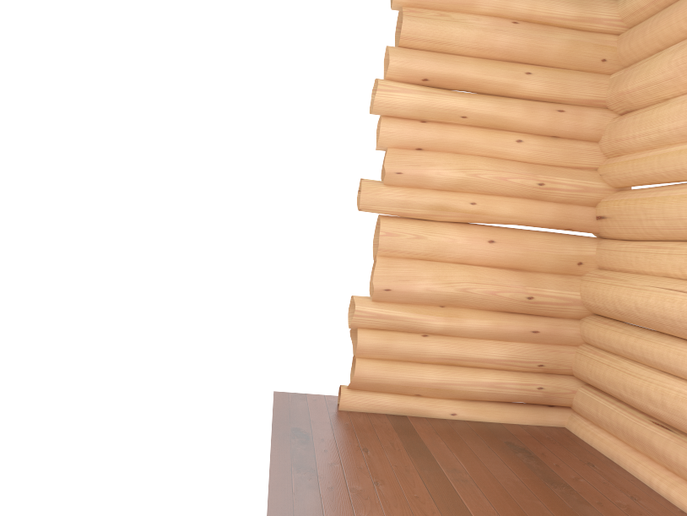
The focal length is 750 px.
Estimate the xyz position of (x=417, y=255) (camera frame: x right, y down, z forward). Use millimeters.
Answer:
(743, -26, 7479)

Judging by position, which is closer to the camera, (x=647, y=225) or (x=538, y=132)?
(x=647, y=225)

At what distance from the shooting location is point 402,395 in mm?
7532

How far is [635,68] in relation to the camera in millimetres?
6880

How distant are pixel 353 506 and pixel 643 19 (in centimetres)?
535

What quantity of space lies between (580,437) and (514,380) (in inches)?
32.5

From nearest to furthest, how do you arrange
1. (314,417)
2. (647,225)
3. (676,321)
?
(676,321) < (647,225) < (314,417)

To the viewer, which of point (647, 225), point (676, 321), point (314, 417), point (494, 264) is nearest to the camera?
point (676, 321)

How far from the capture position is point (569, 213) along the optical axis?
756 cm

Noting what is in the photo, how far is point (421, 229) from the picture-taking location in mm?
7469

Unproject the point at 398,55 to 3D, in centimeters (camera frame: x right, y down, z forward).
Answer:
(54, -197, 723)

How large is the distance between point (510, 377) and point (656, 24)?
363cm

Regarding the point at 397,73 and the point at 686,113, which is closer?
the point at 686,113

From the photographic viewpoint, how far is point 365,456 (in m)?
5.98

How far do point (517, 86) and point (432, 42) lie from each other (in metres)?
0.95

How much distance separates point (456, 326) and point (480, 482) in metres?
2.13

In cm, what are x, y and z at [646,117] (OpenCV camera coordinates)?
(270, -125, 653)

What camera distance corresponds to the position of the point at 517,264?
7.56 m

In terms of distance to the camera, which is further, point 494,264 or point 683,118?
point 494,264

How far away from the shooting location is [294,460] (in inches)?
225

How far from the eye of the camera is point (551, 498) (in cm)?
535

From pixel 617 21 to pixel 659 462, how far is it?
14.1 feet

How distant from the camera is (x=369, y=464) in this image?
5771mm
